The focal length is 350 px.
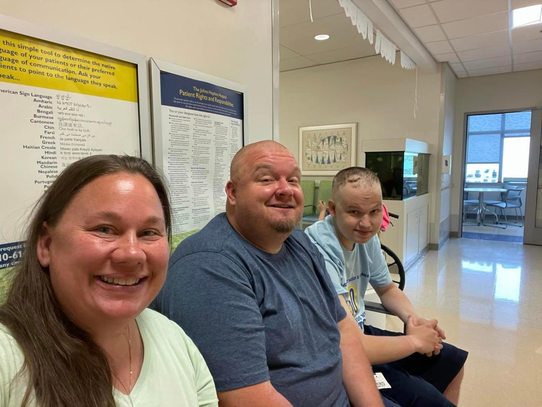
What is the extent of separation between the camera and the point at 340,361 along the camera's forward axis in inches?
45.8

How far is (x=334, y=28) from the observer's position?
14.1ft

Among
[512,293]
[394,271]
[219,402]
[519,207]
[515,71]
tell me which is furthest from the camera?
[519,207]

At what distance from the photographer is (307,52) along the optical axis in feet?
17.2

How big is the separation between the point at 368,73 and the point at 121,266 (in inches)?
225

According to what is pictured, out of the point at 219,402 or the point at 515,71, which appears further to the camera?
the point at 515,71

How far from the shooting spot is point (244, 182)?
1168 mm

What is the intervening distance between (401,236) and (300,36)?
2908mm

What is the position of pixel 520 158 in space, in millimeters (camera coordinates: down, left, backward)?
(-1130, -6298, -8734)

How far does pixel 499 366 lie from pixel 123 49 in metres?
2.93

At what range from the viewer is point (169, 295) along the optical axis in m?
0.97

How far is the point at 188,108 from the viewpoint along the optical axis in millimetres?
1326

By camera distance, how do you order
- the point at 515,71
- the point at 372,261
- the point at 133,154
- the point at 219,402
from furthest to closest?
the point at 515,71, the point at 372,261, the point at 133,154, the point at 219,402

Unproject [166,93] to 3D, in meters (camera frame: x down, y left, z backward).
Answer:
(-0.39, 0.37, -1.24)

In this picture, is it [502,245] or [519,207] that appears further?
[519,207]

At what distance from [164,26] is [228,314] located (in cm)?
100

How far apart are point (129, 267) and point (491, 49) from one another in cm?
572

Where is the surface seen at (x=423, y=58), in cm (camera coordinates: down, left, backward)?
(-203, -214, -485)

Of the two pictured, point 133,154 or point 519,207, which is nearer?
point 133,154

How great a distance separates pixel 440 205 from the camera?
223 inches

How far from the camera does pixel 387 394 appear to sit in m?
1.42

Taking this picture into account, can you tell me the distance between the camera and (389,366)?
151 cm

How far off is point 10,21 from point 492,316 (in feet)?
12.4
